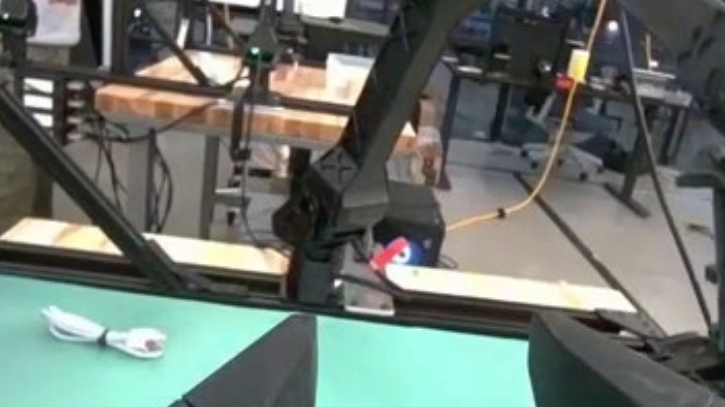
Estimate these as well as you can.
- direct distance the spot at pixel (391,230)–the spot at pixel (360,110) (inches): 62
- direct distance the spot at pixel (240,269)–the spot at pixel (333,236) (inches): 5
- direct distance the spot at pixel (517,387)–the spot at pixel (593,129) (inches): 174
